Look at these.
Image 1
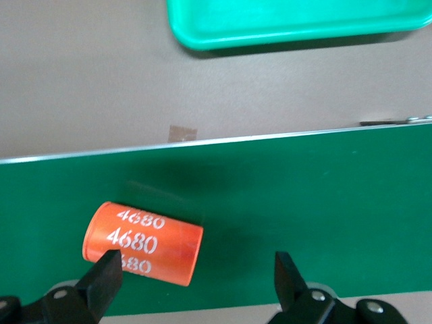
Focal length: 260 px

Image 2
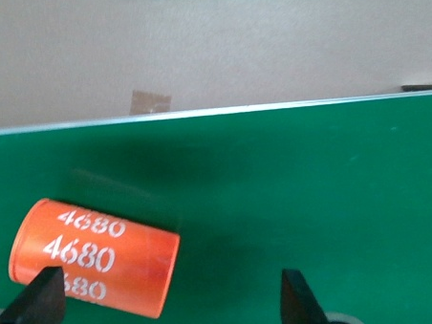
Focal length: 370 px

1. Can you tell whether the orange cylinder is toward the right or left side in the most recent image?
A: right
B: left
B
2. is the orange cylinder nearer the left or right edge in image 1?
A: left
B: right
A
